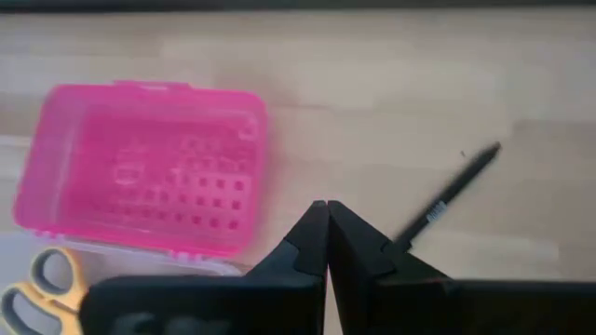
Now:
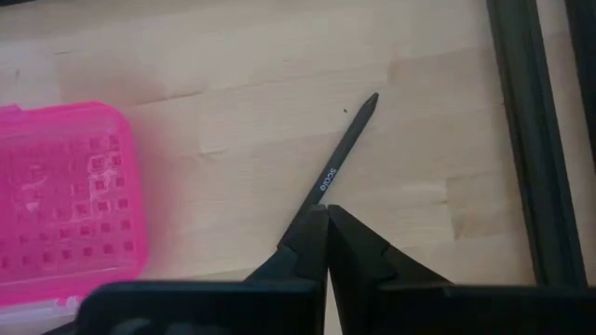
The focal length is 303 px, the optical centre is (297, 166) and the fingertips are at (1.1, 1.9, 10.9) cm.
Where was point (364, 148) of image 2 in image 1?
[474, 192]
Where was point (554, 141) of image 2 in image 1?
out of view
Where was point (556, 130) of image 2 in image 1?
out of view
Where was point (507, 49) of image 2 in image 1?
out of view
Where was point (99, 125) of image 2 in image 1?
[244, 114]
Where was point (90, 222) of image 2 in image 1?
[206, 195]
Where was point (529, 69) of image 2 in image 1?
out of view
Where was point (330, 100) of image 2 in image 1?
[449, 141]
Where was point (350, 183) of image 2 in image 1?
[454, 221]
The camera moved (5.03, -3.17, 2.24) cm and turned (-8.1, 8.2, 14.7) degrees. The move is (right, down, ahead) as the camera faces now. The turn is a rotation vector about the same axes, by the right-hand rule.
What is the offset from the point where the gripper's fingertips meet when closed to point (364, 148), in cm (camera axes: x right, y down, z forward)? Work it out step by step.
In image 1: (474, 192)
Lens distortion: small
With the camera's turn undone = (474, 192) rotated by (8.1, -8.2, -14.7) degrees = (417, 111)
Shift in x = 417 − 364 = 53 px
Pixels from centre = 417 − 297 = 120 px
Depth = (focal length × move right − pixels from centre × move ahead) / shift = (303 × 5.03 − 120 × 2.24) / 53 = (1524.09 − 268.8) / 53 = 1255.29 / 53 = 23.7 cm
Right of the camera = (x − centre x) × depth / focal length = (364 − 297) × 23.7 / 303 = 5.2 cm
Down from the camera = (y − centre y) × depth / focal length = (148 − 166) × 23.7 / 303 = -1.4 cm
Offset = (right, down, depth) − fingertips = (5.2, -1.4, 23.7) − (1.1, 1.9, 10.9) = (4.1, -3.3, 12.8) cm
Between the fingers? no
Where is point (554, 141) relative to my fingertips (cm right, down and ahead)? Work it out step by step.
In image 1: out of view, so can't triangulate
Depth by eye ≈ 20.6 cm
Right of the camera ≈ 17.7 cm
Down from the camera ≈ -1.7 cm
Offset = (right, down, depth) − fingertips = (17.7, -1.7, 20.6) − (1.1, 1.9, 10.9) = (16.6, -3.6, 9.7) cm
Between the fingers? no
